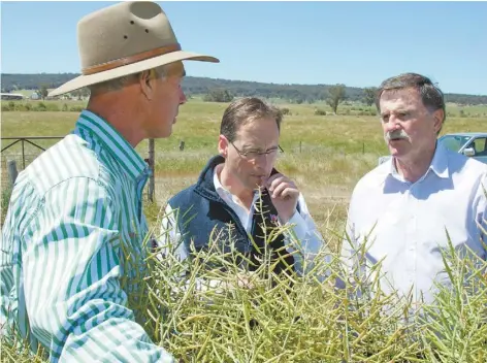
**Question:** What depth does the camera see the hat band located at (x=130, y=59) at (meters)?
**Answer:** Roughly 1.751 m

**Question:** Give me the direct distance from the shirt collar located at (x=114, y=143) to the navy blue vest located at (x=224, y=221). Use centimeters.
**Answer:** Roughly 81.1 cm

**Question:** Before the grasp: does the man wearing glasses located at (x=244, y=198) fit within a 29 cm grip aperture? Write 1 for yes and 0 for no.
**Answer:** 0

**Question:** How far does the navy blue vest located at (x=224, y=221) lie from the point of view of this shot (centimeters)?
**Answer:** Roughly 246.4 cm

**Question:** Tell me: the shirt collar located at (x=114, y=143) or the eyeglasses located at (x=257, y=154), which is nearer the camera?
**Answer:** The shirt collar

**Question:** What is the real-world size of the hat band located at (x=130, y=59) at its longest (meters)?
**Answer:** Roughly 0.201 m

